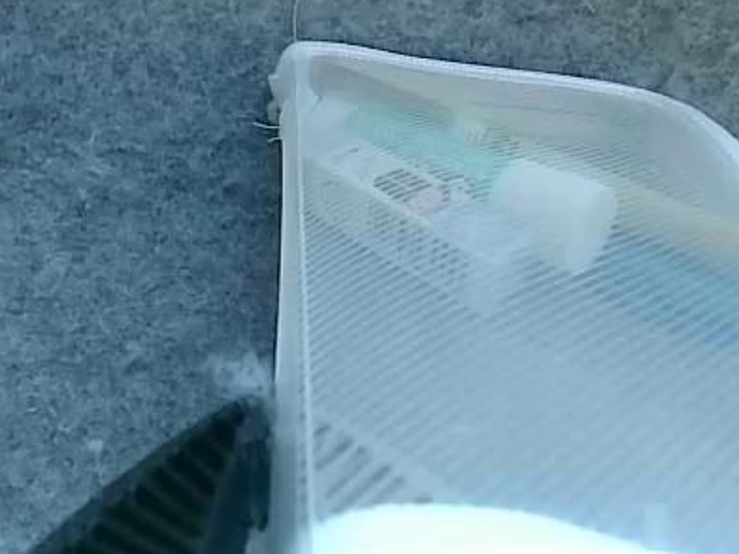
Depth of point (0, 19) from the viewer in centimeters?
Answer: 25.6 centimetres
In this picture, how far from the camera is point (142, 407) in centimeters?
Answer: 24.6 centimetres
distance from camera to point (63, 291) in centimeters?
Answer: 24.8 centimetres
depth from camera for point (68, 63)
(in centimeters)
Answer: 25.7 centimetres
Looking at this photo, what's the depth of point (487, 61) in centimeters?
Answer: 27.0 centimetres
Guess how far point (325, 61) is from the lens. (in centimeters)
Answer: 26.1 centimetres
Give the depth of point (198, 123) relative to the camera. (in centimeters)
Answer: 25.9 centimetres
